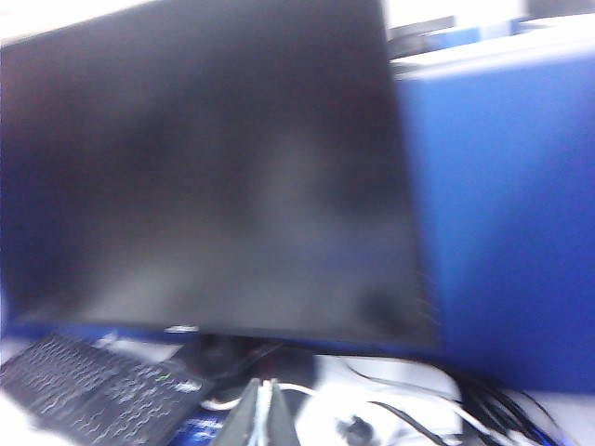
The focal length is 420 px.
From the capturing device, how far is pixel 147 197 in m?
0.464

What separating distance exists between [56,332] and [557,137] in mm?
893

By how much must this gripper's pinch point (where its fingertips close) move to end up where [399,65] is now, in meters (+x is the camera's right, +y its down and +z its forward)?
(0.084, -0.159, 0.234)

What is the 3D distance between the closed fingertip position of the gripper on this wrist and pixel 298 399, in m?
0.529

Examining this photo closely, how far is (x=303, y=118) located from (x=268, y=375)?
403 millimetres

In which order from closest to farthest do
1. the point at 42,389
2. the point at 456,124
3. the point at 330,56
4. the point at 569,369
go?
the point at 330,56 → the point at 456,124 → the point at 569,369 → the point at 42,389

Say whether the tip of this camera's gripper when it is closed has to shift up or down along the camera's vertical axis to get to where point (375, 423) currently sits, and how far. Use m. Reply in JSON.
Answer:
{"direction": "down", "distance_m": 0.191}

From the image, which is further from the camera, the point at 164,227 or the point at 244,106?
the point at 164,227

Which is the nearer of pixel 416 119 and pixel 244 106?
pixel 244 106

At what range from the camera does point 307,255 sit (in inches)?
17.01

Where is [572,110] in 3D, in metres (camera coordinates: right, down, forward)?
(0.266, -0.110, 0.419)

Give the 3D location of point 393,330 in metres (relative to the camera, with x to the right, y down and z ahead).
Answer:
(0.094, 0.112, 0.437)

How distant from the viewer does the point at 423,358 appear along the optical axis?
23.92 inches

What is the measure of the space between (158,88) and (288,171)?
0.145m

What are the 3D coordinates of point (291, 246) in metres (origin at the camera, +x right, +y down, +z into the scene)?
(-0.012, 0.026, 0.433)

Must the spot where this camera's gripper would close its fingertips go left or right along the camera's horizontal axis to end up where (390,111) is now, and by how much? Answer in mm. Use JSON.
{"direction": "right", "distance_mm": 81}

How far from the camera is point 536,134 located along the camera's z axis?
436 mm

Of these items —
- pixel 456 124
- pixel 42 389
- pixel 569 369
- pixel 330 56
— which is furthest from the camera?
pixel 42 389

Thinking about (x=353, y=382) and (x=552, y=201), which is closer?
(x=552, y=201)

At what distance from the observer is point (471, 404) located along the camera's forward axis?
1.733 ft

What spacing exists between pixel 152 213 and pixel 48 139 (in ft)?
0.464

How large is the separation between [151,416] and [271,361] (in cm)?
17.6

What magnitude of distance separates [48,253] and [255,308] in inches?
11.85

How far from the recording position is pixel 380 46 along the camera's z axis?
1.075 feet

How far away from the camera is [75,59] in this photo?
16.39 inches

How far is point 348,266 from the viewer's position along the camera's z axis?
0.421 m

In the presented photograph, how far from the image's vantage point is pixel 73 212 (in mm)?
515
